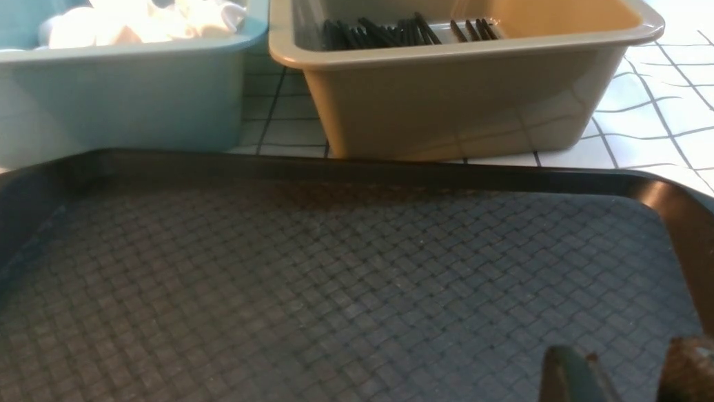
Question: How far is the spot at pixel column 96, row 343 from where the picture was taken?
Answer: I'd estimate 31.6 cm.

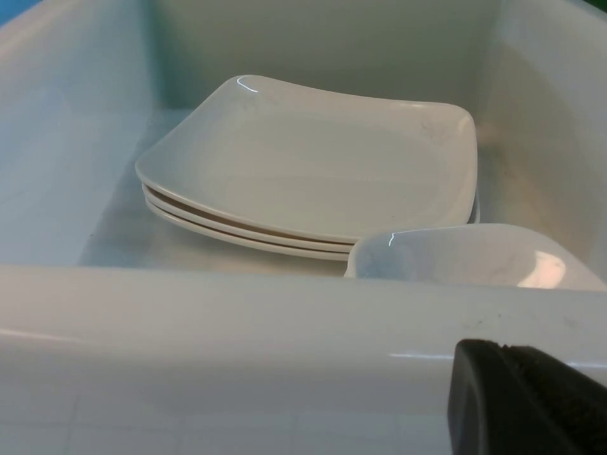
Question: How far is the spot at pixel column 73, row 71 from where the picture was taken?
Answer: I'd estimate 35.1 cm.

